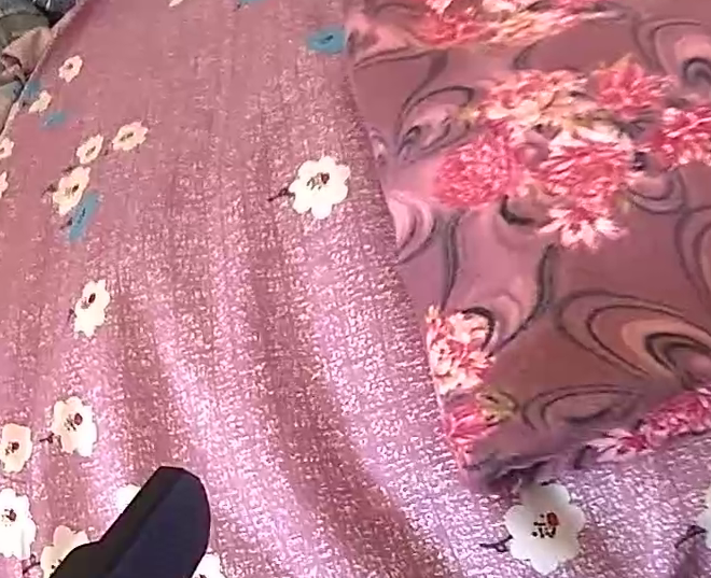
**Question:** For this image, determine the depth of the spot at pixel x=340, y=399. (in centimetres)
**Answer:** ~16.4 centimetres.

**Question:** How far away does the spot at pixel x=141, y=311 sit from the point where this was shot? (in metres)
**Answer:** ~0.206 metres.

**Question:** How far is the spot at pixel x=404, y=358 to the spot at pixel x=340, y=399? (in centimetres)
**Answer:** ~1.9 centimetres.

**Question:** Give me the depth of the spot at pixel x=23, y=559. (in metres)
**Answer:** ~0.175 metres.

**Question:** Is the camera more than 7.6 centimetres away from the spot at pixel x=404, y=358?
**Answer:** Yes.

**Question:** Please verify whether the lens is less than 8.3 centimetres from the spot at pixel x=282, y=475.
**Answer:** No.

